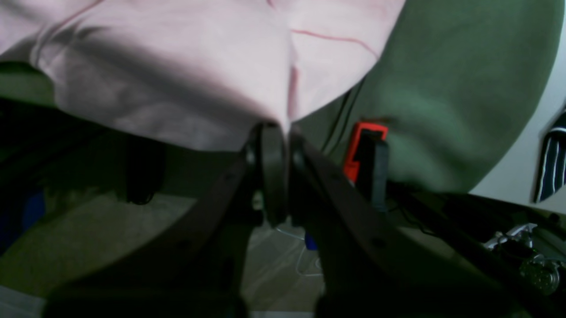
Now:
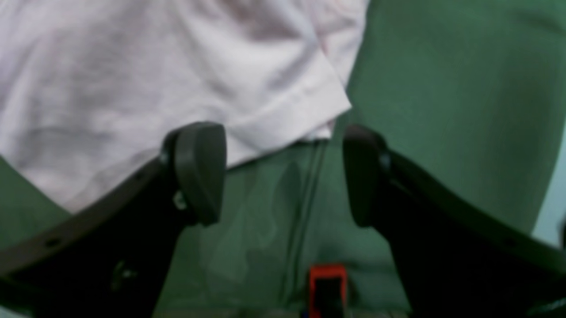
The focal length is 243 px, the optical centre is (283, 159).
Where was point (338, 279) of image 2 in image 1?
[381, 132]
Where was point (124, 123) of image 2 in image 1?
out of view
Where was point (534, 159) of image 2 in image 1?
[544, 59]
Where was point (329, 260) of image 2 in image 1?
[376, 115]
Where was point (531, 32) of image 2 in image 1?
out of view
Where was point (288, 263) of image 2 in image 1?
[341, 109]
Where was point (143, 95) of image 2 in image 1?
out of view
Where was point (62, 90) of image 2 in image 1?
out of view
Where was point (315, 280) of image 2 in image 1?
[362, 130]
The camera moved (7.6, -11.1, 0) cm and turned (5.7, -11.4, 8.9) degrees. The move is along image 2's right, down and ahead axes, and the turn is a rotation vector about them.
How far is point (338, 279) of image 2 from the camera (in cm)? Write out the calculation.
Same point in image 1: (381, 132)
Lens distortion: small
With the camera's turn undone = (381, 132) rotated by (-5.7, 11.4, -8.9) degrees = (437, 134)
Parallax in y = 134 - 279 = -145 px
Pixels from centre = 134 - 159 = -25 px
Depth = (focal length * move down - pixels from centre * move ahead) / parallax = (243 * (-11.1) - (-25) * 0) / (-145) = (-2697.3 - 0) / (-145) = -2697.3 / (-145) = 18.6 cm
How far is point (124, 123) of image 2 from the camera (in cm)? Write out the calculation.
Same point in image 1: out of view, so can't triangulate
Estimated depth ~ 15.3 cm
